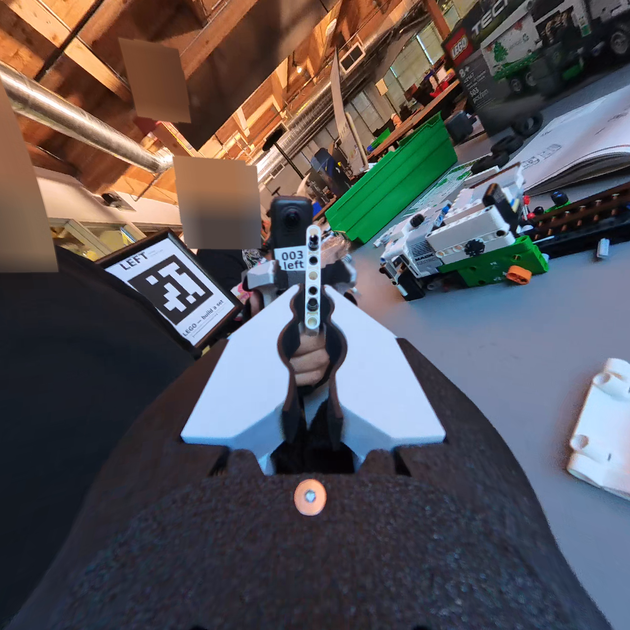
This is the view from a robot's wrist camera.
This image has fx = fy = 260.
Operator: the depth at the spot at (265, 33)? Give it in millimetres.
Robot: 3409 mm.
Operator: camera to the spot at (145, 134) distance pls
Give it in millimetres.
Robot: 3385 mm.
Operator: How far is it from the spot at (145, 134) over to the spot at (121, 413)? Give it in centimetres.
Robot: 443.0 cm.
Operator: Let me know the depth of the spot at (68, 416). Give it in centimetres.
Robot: 21.2 cm.
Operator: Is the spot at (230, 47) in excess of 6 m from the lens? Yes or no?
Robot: No.
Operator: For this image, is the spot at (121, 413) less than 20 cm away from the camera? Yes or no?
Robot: No.
